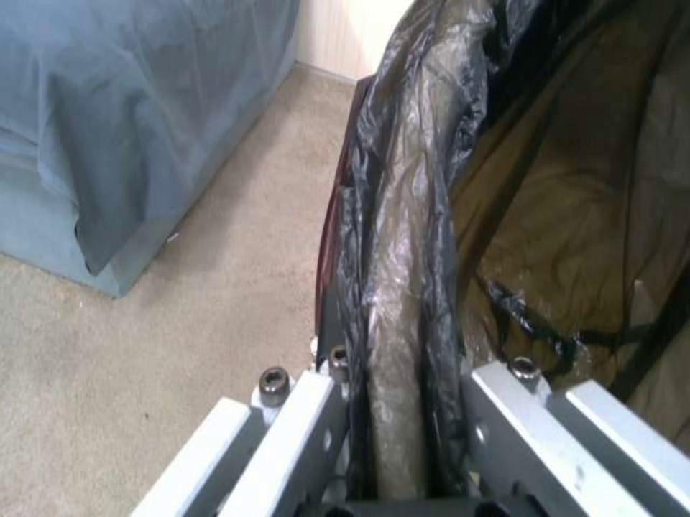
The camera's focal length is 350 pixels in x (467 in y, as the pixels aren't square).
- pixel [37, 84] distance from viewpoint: 29cm
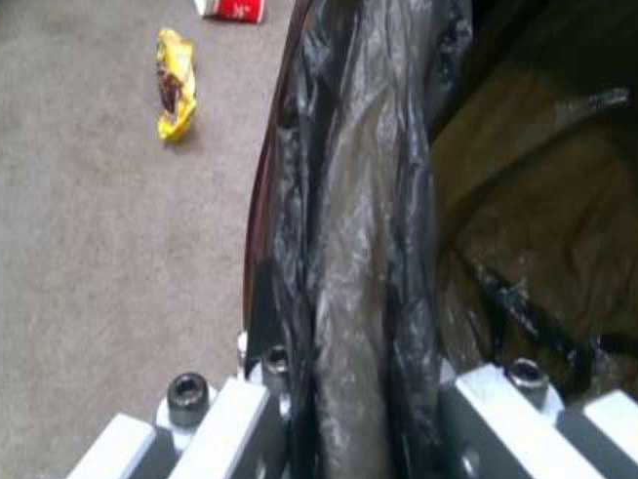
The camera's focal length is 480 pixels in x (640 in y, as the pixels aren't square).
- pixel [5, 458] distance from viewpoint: 39cm
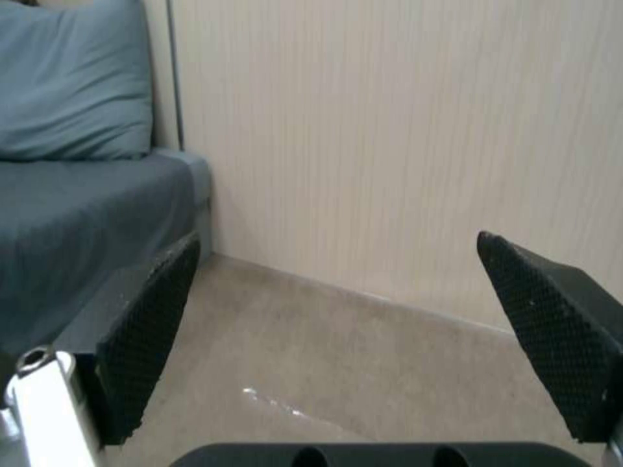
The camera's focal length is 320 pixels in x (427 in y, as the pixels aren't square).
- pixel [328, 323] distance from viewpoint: 87cm
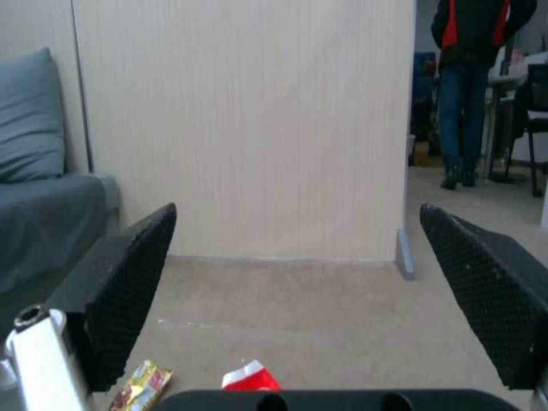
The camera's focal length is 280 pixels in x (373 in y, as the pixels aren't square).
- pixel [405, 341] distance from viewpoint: 70cm
